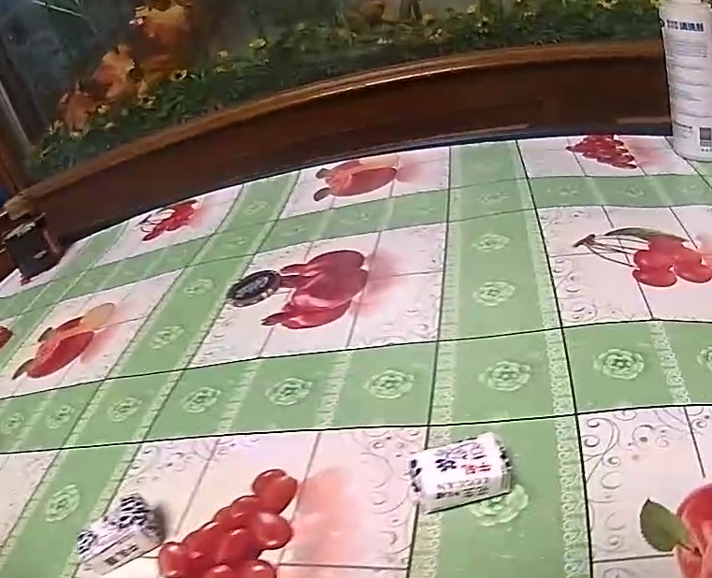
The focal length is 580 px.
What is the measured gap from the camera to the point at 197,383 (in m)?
0.300

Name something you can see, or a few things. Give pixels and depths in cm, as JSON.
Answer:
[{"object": "table", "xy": [489, 362], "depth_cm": 25.7}, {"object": "dark box", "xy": [33, 250], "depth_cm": 58.1}, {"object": "white spray bottle", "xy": [692, 72], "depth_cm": 38.2}, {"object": "small dark round lid", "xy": [257, 289], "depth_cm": 37.1}]

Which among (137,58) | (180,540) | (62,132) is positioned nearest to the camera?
(180,540)

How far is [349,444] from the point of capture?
23.1 centimetres

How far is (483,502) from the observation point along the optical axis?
0.624 feet

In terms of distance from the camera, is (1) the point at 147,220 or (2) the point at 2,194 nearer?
(1) the point at 147,220

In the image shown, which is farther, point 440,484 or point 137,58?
point 137,58

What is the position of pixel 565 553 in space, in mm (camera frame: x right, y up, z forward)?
(70, -81, 164)

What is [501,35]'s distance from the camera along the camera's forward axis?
110.1cm

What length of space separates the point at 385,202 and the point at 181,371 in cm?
21.4

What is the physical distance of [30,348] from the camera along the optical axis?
417 millimetres

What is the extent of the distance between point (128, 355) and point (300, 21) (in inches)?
41.14

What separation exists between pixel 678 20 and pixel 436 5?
84.5 centimetres

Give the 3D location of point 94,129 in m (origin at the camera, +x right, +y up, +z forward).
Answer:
(-0.620, 0.428, 1.292)

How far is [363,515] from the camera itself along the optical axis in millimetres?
197

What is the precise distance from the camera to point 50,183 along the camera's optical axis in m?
1.316

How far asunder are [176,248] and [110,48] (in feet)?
3.174

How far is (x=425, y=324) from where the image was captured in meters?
0.295
